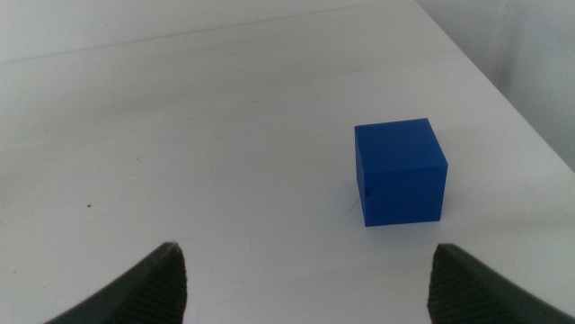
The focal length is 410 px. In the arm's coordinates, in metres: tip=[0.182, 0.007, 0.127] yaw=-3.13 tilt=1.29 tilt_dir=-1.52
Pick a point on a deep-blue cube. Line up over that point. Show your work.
Deep-blue cube: pixel (400, 171)
Where the gripper would land: below the picture
Error right in the picture ≈ 0.053 m
Error up in the picture ≈ 0.120 m
Picture right, in the arm's axes = (cos(yaw), sin(yaw)) = (cos(-3.13), sin(-3.13)) = (-1.000, -0.012)
Picture up, in the arm's axes = (-sin(yaw), cos(yaw)) = (0.012, -1.000)
Move = error right × picture right + error up × picture up = 0.053 × (-1.000, -0.012) + 0.120 × (0.012, -1.000) = (-0.052, -0.121) m
Goal = tip + move = (0.182, 0.007) + (-0.052, -0.121) = (0.130, -0.114) m
Length of the move = √((-0.052)² + (-0.121)²) = 0.132 m
Lined up already (within 0.02 m)? 0.132 ≥ 0.02, so no
